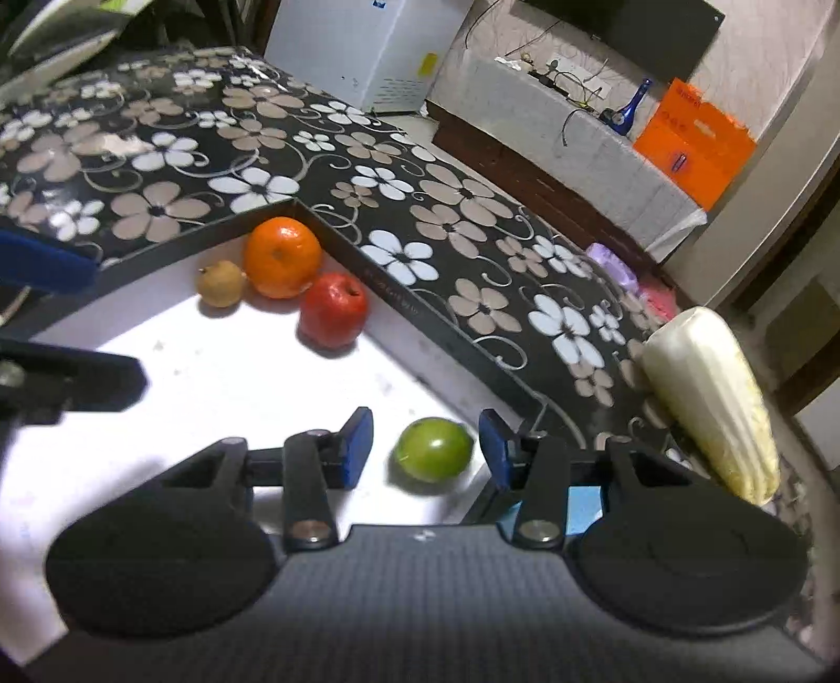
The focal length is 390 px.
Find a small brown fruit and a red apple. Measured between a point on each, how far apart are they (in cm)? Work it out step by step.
Small brown fruit: pixel (220, 285), depth ≈ 17.3 cm
Red apple: pixel (334, 309), depth ≈ 18.0 cm
Offset across the image ≈ 6.0 cm
Depth offset = 18.0 - 17.3 = 0.7 cm
Distance = sqrt(offset across the image^2 + depth offset^2) = sqrt(6.0^2 + 0.7^2) = 6.0 cm
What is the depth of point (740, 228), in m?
1.433
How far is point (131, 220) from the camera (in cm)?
19.6
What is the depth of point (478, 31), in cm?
166.7
